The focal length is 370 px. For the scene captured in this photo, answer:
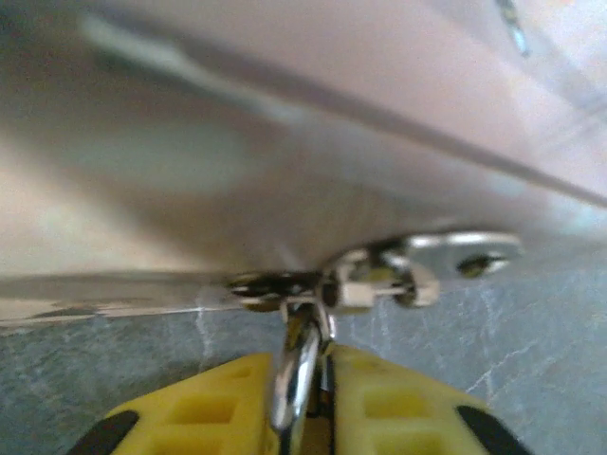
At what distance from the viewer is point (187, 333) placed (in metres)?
0.094

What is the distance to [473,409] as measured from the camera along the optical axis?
6.2 cm

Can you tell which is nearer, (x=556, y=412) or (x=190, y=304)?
(x=190, y=304)

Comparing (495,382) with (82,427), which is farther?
(495,382)

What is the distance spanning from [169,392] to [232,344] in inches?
1.23

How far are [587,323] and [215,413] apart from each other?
284 mm

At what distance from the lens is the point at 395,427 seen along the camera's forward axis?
0.192 feet

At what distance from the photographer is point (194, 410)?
0.072m

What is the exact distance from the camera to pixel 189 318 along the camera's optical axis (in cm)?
9.6

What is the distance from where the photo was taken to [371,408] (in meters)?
0.071

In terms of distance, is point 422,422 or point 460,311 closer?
point 422,422

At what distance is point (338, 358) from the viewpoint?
0.083 meters

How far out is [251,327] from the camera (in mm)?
105

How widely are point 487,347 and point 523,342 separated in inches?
1.43

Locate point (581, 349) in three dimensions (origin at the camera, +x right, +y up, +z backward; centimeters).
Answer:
(18.1, -7.7, -23.6)

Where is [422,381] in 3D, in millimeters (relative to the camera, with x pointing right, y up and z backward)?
(24, -30, -72)

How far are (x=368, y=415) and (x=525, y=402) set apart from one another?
15.3 centimetres
